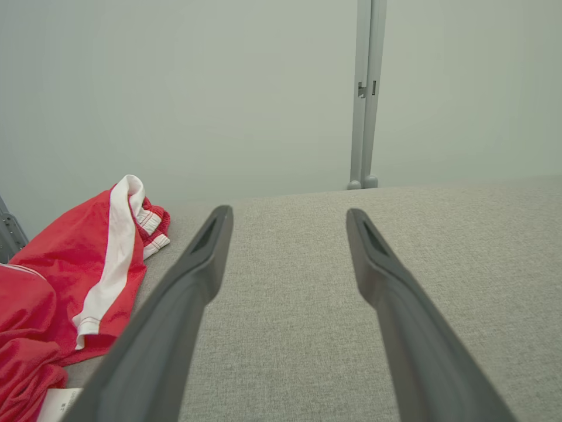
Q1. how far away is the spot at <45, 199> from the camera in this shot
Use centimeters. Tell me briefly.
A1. The estimated depth of the spot at <45, 199> from the camera is 73.8 cm.

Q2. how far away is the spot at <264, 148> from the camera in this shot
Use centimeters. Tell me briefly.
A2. The estimated depth of the spot at <264, 148> from the camera is 72.2 cm.

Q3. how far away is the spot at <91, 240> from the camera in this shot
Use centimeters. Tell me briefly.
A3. The estimated depth of the spot at <91, 240> from the camera is 30.3 cm.

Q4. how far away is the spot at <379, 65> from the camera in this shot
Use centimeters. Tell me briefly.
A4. The estimated depth of the spot at <379, 65> from the camera is 65.6 cm.

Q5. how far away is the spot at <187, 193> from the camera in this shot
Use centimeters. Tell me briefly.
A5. The estimated depth of the spot at <187, 193> from the camera is 76.4 cm.

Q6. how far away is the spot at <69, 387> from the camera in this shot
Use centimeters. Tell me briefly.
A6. The estimated depth of the spot at <69, 387> from the camera is 21.2 cm.

